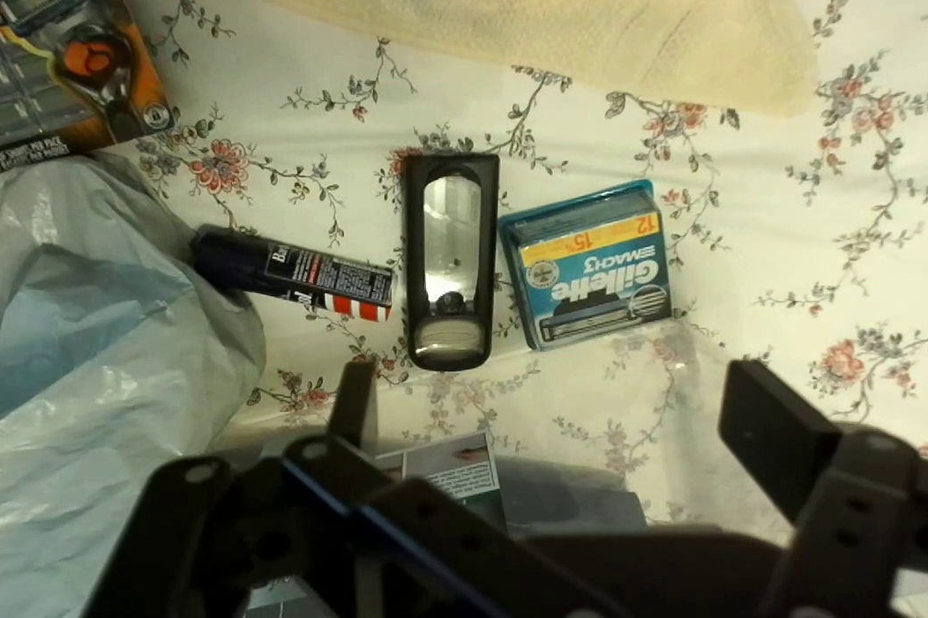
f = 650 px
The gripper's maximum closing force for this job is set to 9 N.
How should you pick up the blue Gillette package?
Grip its opposite edges gently.
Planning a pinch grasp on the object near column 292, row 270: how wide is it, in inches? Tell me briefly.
About 1.4 in, judging by the image.
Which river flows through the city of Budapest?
The Danube flows through Budapest.
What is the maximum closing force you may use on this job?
The maximum closing force is 9 N.
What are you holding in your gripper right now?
Nothing, the jaws are open.
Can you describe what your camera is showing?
Shaving supplies, including a Gillette Mach3 pack and a dark can, lie on a floral cloth beside a pale plastic bag, with my gripper's black jaws in front.
